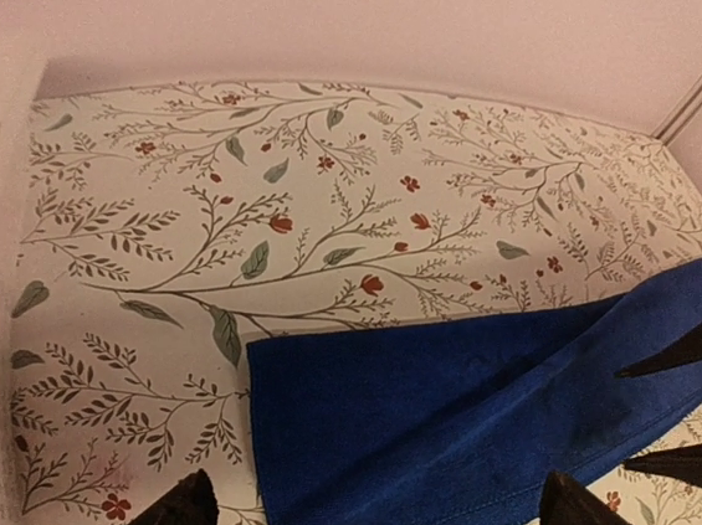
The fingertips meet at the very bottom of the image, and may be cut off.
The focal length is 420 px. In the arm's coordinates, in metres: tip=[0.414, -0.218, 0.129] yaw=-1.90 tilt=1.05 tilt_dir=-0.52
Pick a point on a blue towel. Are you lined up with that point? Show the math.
Blue towel: at (410, 442)
Spot straight below the gripper: (305, 514)
Error right in the picture ≈ 0.055 m
Error up in the picture ≈ 0.042 m
Picture right, in the arm's axes = (cos(yaw), sin(yaw)) = (cos(-1.90), sin(-1.90)) = (-0.323, -0.946)
Picture up, in the arm's axes = (-sin(yaw), cos(yaw)) = (0.946, -0.323)
Move = error right × picture right + error up × picture up = 0.055 × (-0.323, -0.946) + 0.042 × (0.946, -0.323) = (0.022, -0.066) m
New position = tip + move = (0.414, -0.218) + (0.022, -0.066) = (0.436, -0.284) m
Distance to move = √(0.022² + (-0.066)²) = 0.070 m
Lined up (within 0.02 m)? 0.070 ≥ 0.02, so no
